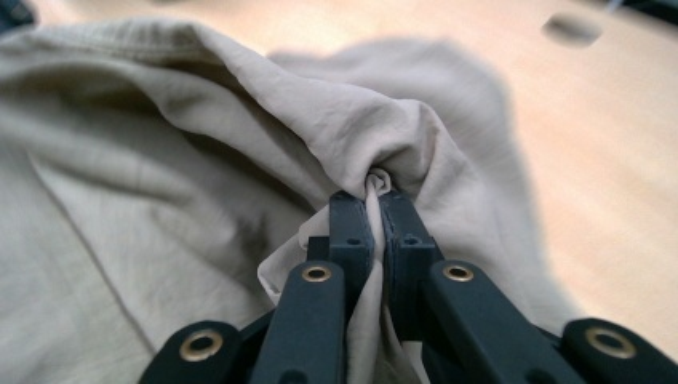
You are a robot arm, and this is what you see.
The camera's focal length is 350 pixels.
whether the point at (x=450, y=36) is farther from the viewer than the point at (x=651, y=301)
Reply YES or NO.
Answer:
YES
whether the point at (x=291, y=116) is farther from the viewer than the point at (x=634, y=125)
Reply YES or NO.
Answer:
NO
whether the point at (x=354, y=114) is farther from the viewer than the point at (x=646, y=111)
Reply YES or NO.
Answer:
NO
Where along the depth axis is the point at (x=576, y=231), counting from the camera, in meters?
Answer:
about 0.202 m
